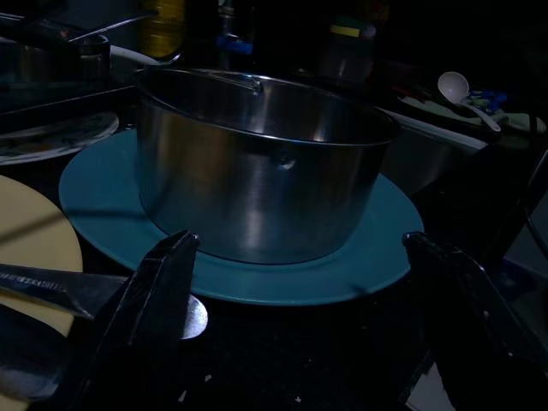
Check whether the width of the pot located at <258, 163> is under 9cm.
No

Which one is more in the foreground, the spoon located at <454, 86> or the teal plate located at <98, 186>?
The teal plate

